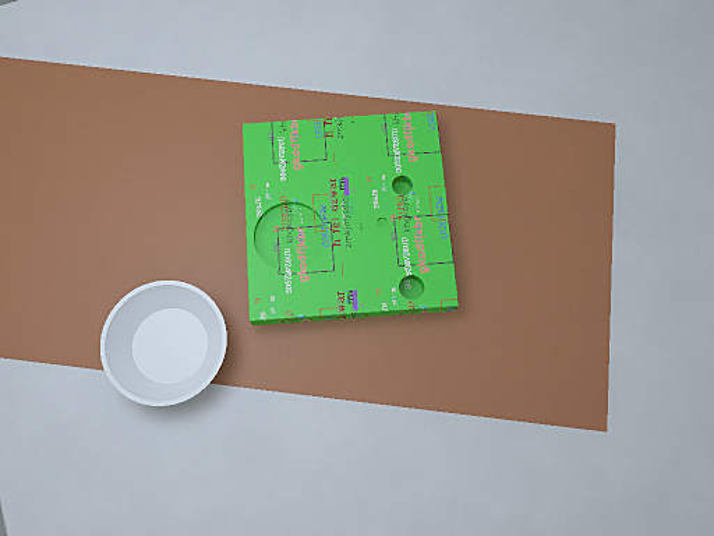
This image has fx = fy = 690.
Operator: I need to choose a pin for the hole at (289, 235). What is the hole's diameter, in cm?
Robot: 5.4
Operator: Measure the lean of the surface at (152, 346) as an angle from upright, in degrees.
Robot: 90
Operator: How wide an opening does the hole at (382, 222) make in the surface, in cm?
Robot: 0.8
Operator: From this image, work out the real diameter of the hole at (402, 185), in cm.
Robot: 1.6
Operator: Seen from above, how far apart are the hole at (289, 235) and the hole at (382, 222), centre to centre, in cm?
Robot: 7.0
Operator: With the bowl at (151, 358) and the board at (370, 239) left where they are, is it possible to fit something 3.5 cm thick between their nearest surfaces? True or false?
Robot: False
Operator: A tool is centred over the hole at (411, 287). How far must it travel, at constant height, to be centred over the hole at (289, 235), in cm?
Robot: 9.8
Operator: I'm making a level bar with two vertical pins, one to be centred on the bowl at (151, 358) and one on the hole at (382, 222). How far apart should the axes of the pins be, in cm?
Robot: 18.1
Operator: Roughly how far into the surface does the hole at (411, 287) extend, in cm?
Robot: 1.3
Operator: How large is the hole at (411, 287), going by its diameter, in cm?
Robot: 1.9
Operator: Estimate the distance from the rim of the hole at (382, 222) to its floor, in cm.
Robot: 0.3
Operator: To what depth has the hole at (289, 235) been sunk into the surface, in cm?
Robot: 0.7
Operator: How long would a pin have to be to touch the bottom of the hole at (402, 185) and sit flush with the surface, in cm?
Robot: 1.3
